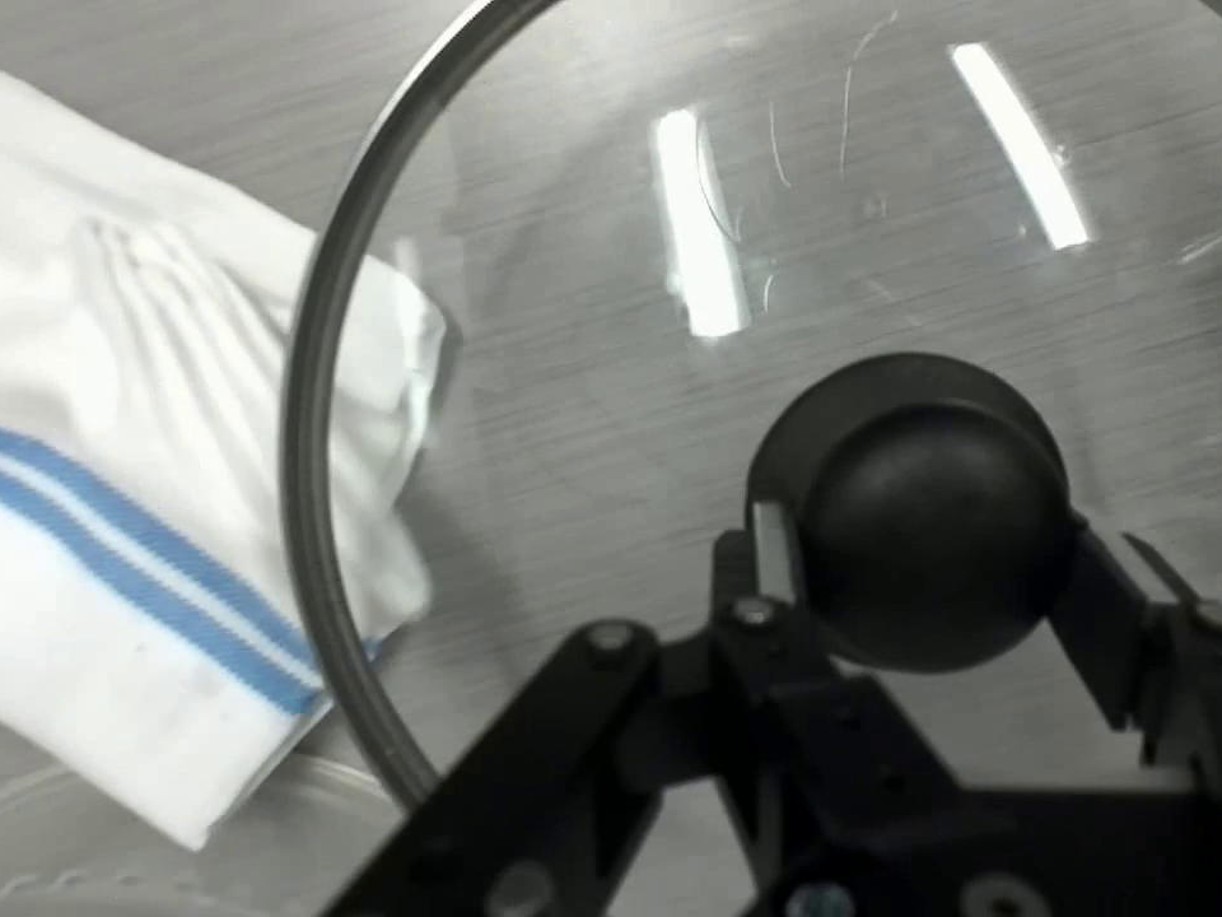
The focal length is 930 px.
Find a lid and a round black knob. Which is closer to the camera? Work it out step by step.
Lid: pixel (705, 195), depth ~ 26.2 cm
Round black knob: pixel (909, 466), depth ~ 15.1 cm
Depths: 15.1 < 26.2
Answer: round black knob
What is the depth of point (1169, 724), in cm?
12.3
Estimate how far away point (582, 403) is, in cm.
27.6
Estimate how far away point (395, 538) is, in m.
0.251
